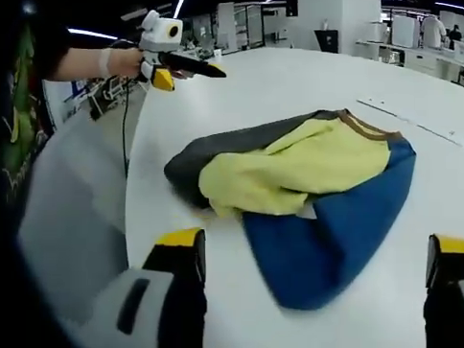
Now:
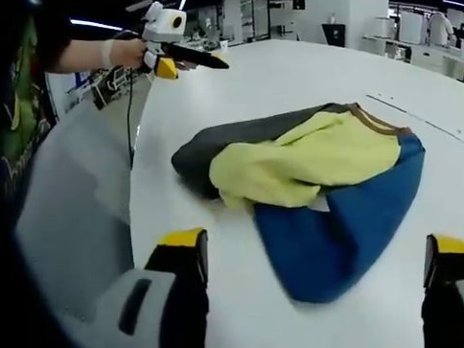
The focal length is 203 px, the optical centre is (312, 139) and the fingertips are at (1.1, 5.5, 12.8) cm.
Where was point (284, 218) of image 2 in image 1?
[273, 226]
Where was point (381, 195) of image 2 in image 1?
[370, 200]
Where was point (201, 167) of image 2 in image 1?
[192, 177]
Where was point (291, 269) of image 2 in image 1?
[280, 277]
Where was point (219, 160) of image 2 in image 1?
[208, 170]
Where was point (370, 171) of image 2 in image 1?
[359, 177]
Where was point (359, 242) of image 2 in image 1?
[347, 249]
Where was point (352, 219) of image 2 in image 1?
[339, 226]
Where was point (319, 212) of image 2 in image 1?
[307, 219]
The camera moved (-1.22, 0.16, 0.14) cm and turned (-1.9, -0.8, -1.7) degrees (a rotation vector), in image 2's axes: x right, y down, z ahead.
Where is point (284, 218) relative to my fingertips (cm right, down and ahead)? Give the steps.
Match in image 1: (273, 226)
Lens distortion: too large to triangulate
Depth ≈ 20.5 cm
Right of the camera ≈ -3.0 cm
Down from the camera ≈ 8.4 cm
Offset = (right, down, depth) - fingertips = (-3.0, 8.4, 20.5) - (1.1, 5.5, 12.8) = (-4.1, 2.9, 7.7) cm
Is that point where the fingertips would close? no
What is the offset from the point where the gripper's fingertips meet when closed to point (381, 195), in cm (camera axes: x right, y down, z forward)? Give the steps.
Match in image 1: (370, 200)
Lens distortion: too large to triangulate
Depth ≈ 22.5 cm
Right of the camera ≈ 8.1 cm
Down from the camera ≈ 6.6 cm
Offset = (right, down, depth) - fingertips = (8.1, 6.6, 22.5) - (1.1, 5.5, 12.8) = (7.0, 1.1, 9.7) cm
Is that point where the fingertips would close? no
